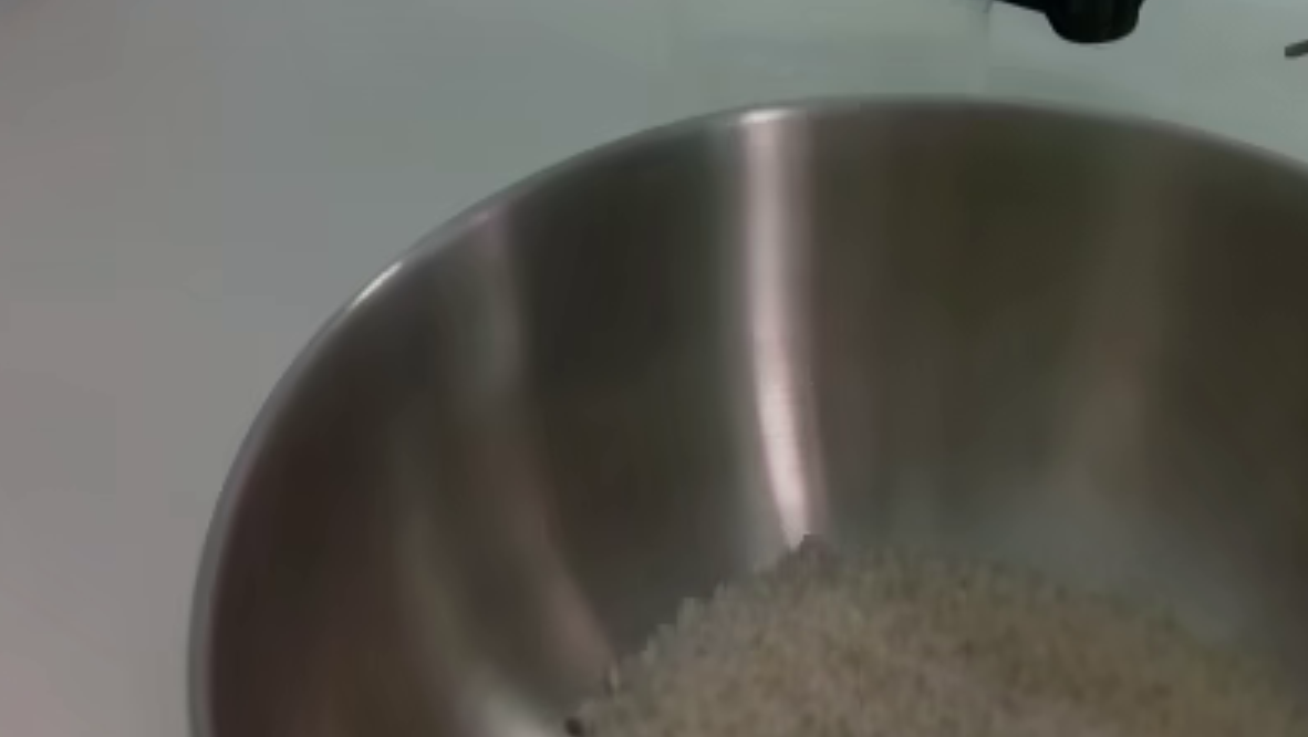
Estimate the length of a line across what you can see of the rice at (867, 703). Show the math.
Actual size ≈ 12.3 cm
Opposite edges: (592, 703), (1296, 703)
Size in the image = 1296 - 592 = 704 px
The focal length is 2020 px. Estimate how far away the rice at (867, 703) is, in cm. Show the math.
Depth = focal length × actual size / size in the image = 2020 × 12.3 / 704 = 35.3 cm
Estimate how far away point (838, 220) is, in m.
0.374
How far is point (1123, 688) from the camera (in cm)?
36.1
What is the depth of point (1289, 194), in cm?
35.2
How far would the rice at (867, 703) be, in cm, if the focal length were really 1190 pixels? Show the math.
Depth = focal length × actual size / size in the image = 1190 × 12.3 / 704 = 20.8 cm
